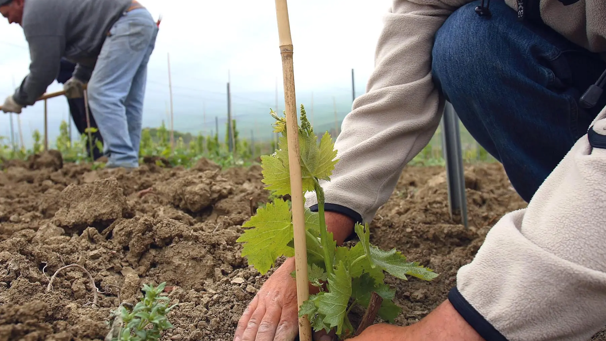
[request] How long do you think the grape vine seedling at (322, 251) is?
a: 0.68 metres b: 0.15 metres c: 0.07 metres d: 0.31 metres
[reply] d: 0.31 metres
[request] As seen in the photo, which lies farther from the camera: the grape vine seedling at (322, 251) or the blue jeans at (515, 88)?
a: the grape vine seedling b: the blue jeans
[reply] b: the blue jeans
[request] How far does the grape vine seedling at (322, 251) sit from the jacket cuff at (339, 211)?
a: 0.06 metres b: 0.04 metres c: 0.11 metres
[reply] c: 0.11 metres
